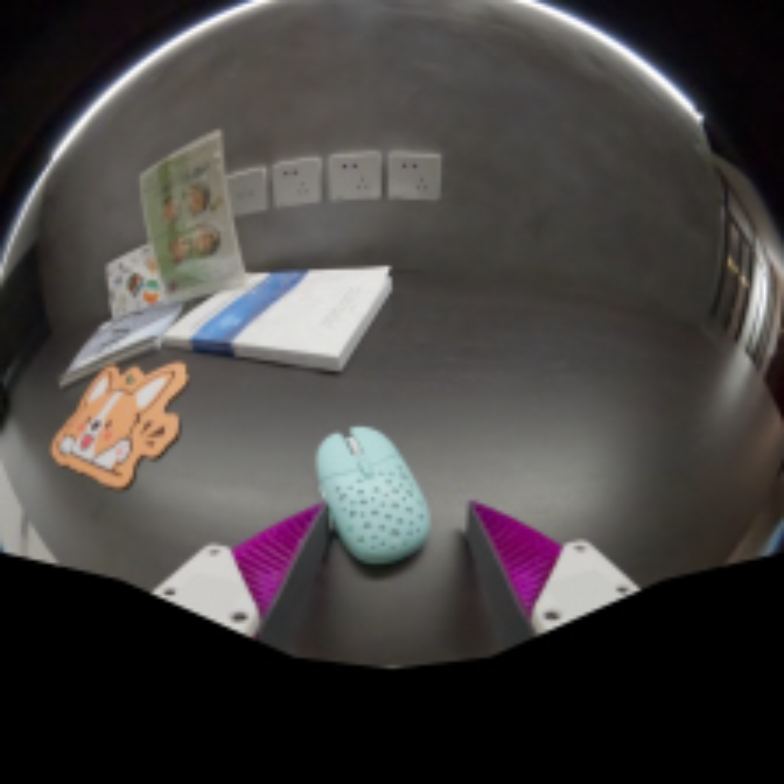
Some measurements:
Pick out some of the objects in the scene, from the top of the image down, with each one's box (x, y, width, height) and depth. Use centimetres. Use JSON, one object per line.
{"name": "green photo card", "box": [140, 133, 105, 168], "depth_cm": 36.2}
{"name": "white wall socket", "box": [388, 150, 53, 50], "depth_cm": 42.4}
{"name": "white wall socket", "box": [329, 150, 53, 50], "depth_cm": 42.3}
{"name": "white wall socket", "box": [273, 158, 49, 48], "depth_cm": 42.0}
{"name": "white wall socket", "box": [228, 168, 42, 49], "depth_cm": 42.2}
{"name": "white book", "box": [164, 266, 228, 105], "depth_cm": 35.8}
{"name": "mint green computer mouse", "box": [315, 427, 115, 137], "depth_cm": 15.6}

